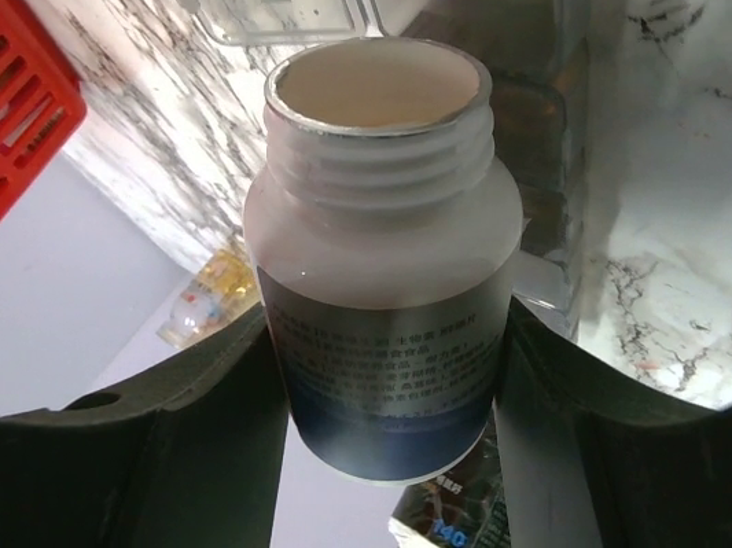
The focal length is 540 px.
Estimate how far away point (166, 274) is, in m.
0.83
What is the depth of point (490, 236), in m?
0.09
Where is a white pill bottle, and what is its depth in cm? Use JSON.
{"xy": [382, 210], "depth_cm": 7.8}
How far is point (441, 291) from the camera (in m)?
0.08
